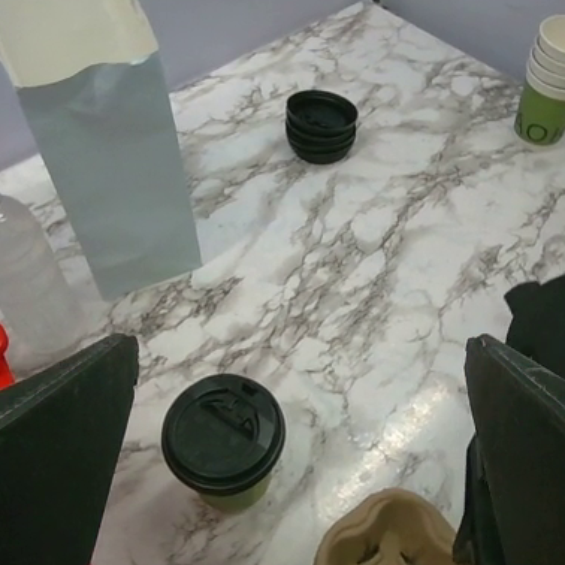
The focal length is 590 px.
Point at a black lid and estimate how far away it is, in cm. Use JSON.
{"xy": [224, 429], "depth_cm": 42.3}
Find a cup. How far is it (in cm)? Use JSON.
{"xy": [547, 111], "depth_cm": 74.6}
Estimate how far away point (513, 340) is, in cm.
19.1
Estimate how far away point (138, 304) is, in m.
0.622
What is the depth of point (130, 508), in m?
0.496
